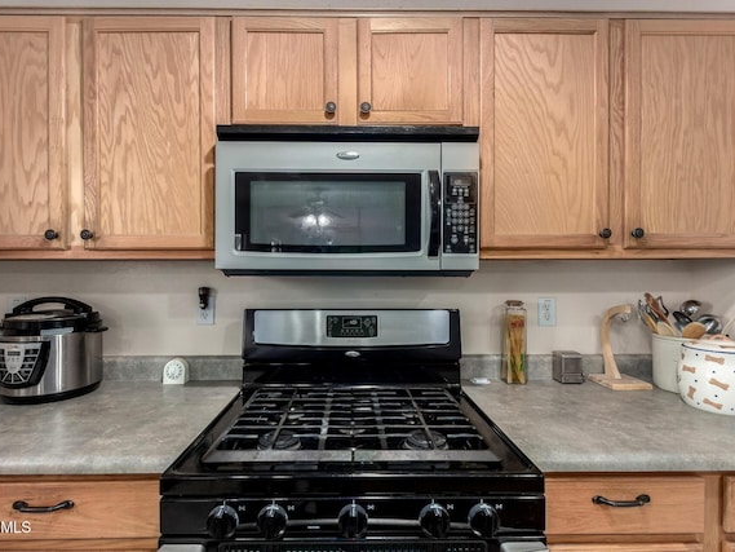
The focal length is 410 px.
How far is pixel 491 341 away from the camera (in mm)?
1757

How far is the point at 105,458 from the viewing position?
97cm

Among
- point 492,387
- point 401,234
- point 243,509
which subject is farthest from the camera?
point 492,387

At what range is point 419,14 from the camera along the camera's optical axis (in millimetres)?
1410

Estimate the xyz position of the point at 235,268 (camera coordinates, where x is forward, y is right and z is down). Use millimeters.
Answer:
(1317, -429, -25)

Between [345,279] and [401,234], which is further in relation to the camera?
[345,279]

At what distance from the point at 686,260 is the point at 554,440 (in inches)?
47.0

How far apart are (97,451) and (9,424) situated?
401 mm

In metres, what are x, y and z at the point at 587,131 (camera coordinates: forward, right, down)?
(1.44, 0.75, -0.50)

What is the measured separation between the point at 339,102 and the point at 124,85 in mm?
727

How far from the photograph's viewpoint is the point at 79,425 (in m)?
1.15

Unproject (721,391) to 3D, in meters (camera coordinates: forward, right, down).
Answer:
(1.29, 1.08, 0.35)

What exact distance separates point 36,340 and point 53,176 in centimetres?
55

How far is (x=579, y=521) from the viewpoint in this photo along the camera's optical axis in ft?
3.36

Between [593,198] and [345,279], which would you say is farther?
[345,279]

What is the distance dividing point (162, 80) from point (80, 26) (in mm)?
336

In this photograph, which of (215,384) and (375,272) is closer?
(375,272)

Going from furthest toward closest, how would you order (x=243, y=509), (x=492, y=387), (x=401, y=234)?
(x=492, y=387) → (x=401, y=234) → (x=243, y=509)

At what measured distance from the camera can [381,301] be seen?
173 cm

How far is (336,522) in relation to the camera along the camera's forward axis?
92cm

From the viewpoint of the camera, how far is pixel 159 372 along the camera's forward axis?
166cm

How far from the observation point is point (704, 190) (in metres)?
1.45

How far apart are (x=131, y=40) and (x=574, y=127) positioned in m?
1.54
